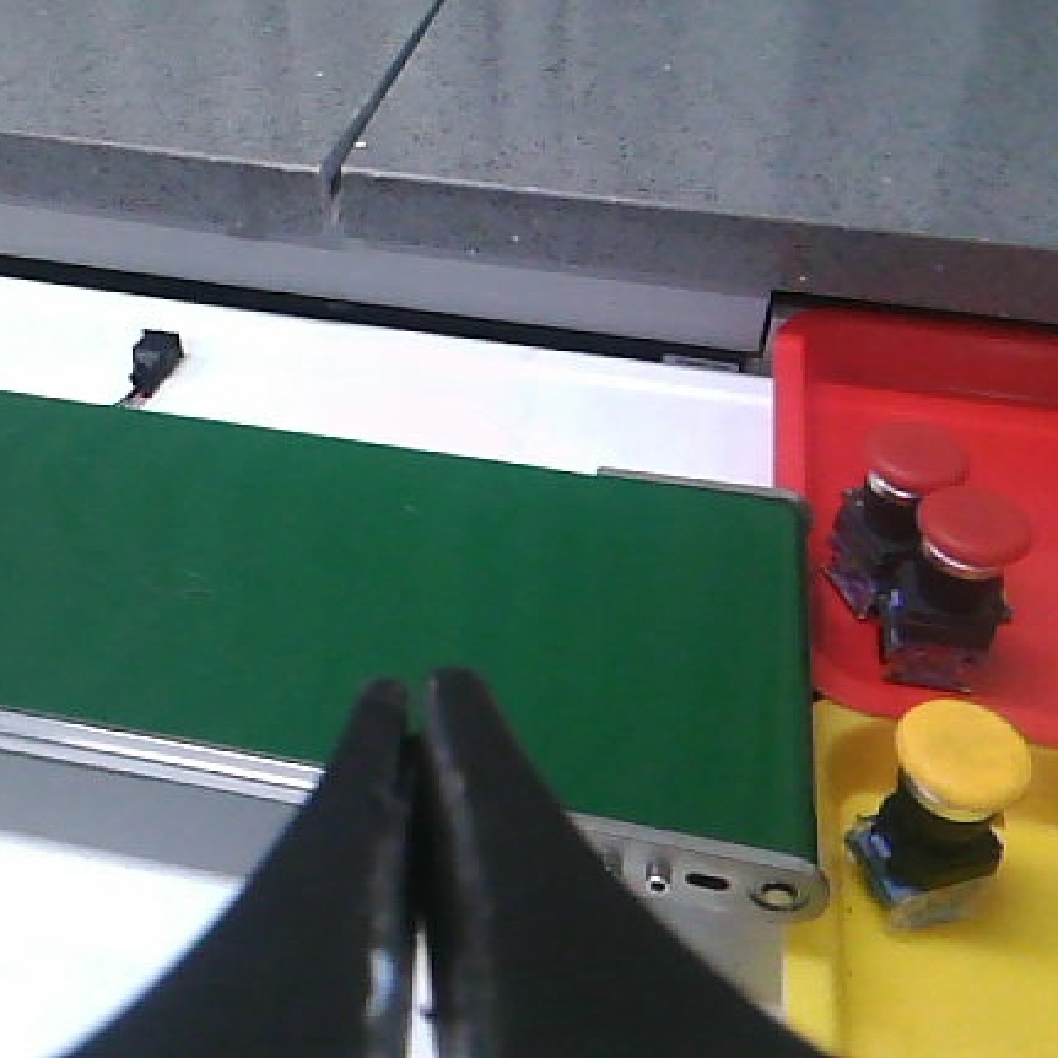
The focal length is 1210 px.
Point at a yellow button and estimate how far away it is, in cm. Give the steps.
Pixel: (963, 752)
Endpoints: (899, 759), (1029, 759)
Span in the image = 1029 - 899 = 130 px
Real span ~ 3.7 cm
Depth = focal length * real span / span in the image = 1210 * 3.7 / 130 = 34.4 cm
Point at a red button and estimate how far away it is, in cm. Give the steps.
Pixel: (919, 457)
Endpoints: (867, 459), (965, 459)
Span in the image = 965 - 867 = 98 px
Real span ~ 3.5 cm
Depth = focal length * real span / span in the image = 1210 * 3.5 / 98 = 43.2 cm
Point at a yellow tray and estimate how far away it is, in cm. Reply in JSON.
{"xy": [1022, 983], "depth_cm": 38.0}
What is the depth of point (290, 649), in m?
0.40
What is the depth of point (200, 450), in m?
0.47
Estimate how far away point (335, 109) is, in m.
0.65
